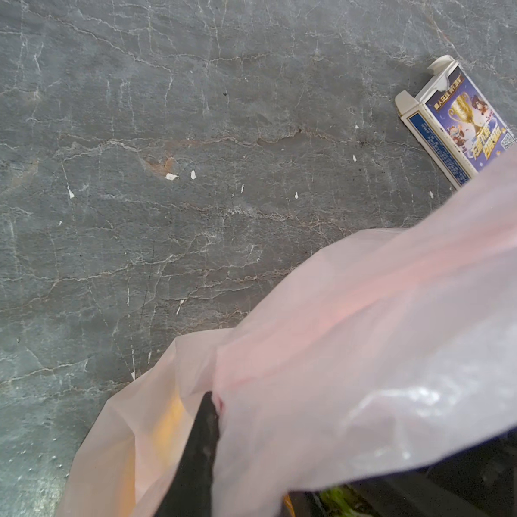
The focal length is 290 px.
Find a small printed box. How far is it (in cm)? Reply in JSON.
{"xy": [453, 129], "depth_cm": 22.0}
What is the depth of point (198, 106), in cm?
19.3
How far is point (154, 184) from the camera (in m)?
0.180
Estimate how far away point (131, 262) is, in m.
0.171
